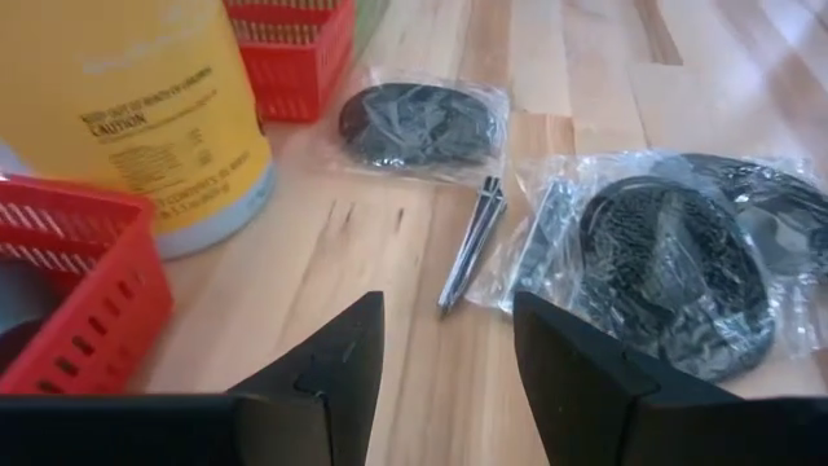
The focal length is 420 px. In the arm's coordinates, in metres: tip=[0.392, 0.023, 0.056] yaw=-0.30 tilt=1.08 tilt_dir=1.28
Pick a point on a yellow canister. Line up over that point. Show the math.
Yellow canister: at (127, 105)
Going straight down, the gripper lands at: (449, 402)
Offset right in the picture ≈ -0.112 m
Offset up in the picture ≈ 0.074 m
Picture right, in the arm's axes = (cos(yaw), sin(yaw)) = (cos(-0.30), sin(-0.30)) = (0.955, -0.296)
Picture up, in the arm's axes = (-sin(yaw), cos(yaw)) = (0.296, 0.955)
Move = offset right · picture right + offset up · picture up = -0.112 · (0.955, -0.296) + 0.074 · (0.296, 0.955) = (-0.085, 0.104) m
New position = tip + move = (0.392, 0.023) + (-0.085, 0.104) = (0.307, 0.127) m
Length of the move = √((-0.085)² + 0.104²) = 0.134 m
Lined up already (within 0.02 m)? 0.134 ≥ 0.02, so no
